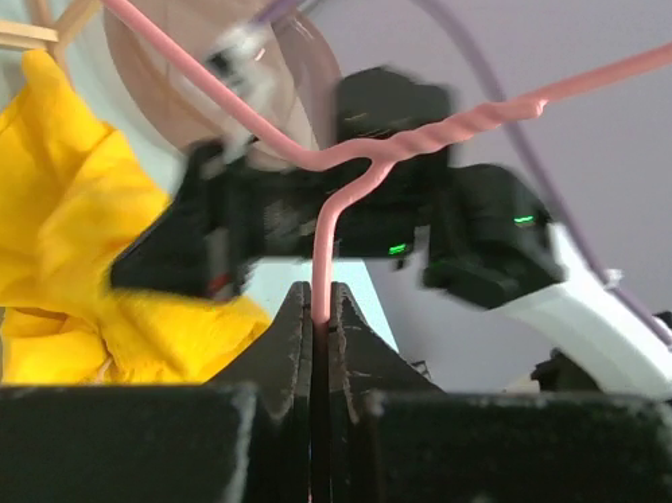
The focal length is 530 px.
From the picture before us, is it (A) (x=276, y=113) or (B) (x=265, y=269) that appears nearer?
(B) (x=265, y=269)

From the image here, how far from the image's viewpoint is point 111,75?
26.04 inches

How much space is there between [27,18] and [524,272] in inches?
24.41

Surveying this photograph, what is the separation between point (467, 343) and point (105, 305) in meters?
0.662

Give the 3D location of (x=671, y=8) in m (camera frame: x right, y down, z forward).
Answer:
(0.456, -0.331, 0.702)

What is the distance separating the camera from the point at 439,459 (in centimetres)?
3.3

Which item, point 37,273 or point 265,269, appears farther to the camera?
point 265,269

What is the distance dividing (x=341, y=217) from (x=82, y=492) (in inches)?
11.76

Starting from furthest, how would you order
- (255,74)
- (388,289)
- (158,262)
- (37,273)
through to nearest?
(388,289) > (37,273) > (158,262) > (255,74)

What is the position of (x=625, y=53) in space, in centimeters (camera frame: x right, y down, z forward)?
(41.3, -28.3, 73.9)

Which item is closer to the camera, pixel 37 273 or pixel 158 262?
pixel 158 262

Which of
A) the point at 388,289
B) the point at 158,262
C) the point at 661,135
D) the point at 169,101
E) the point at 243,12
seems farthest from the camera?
the point at 388,289

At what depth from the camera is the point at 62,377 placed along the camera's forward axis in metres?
0.462

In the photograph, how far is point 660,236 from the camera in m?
0.754

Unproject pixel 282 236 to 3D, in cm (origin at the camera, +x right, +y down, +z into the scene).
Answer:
(-3.4, -1.0, 33.4)

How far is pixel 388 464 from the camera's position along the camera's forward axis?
3.3cm

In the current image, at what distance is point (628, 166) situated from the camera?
762 millimetres

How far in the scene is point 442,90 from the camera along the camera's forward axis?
281 mm

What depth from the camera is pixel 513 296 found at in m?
0.344

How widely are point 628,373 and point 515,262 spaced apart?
176mm

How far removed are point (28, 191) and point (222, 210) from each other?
0.306 meters

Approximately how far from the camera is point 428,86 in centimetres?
28.2

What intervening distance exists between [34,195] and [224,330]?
0.820 ft
